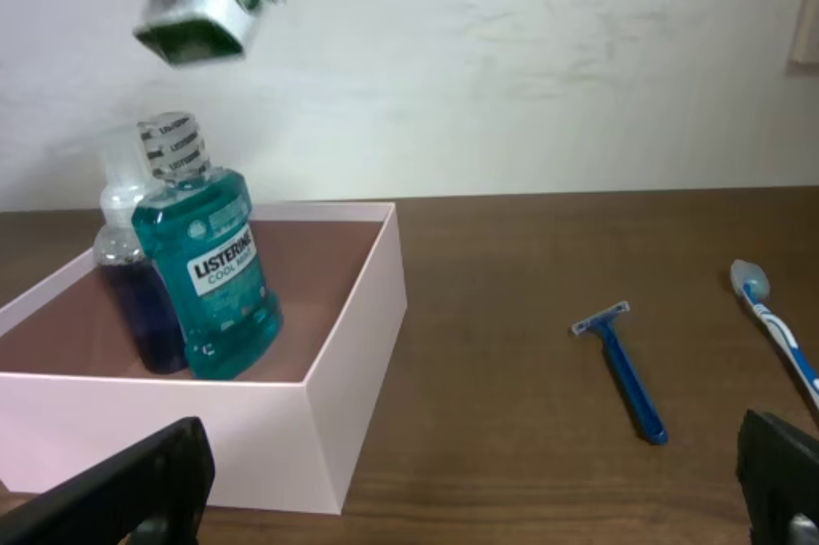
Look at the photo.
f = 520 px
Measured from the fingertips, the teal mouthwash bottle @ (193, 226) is 26.4 centimetres away.
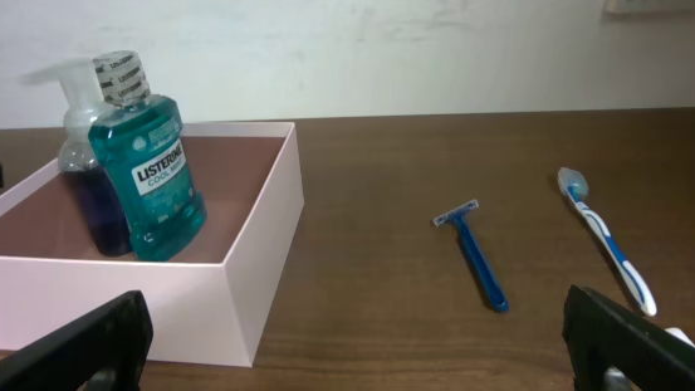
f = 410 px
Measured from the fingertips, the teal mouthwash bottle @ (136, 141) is 26.4 centimetres away.
